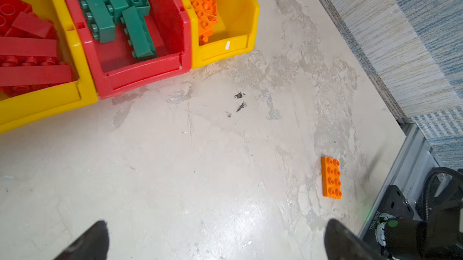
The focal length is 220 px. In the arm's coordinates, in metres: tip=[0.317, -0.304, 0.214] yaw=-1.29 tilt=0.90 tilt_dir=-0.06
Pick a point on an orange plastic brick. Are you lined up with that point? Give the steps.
Orange plastic brick: pixel (331, 184)
Where the gripper would land if it went straight down: (149, 206)
Offset right in the picture ≈ 0.303 m
Offset up in the picture ≈ 0.024 m
Picture right, in the arm's axes = (cos(yaw), sin(yaw)) = (cos(-1.29), sin(-1.29)) = (0.277, -0.961)
Picture up, in the arm's axes = (-sin(yaw), cos(yaw)) = (0.961, 0.277)
Move = offset right × picture right + offset up × picture up = 0.303 × (0.277, -0.961) + 0.024 × (0.961, 0.277) = (0.107, -0.285) m
Goal = tip + move = (0.317, -0.304) + (0.107, -0.285) = (0.424, -0.589) m
Distance to move = √(0.107² + (-0.285)²) = 0.304 m
Lined up (within 0.02 m)? 0.304 ≥ 0.02, so no
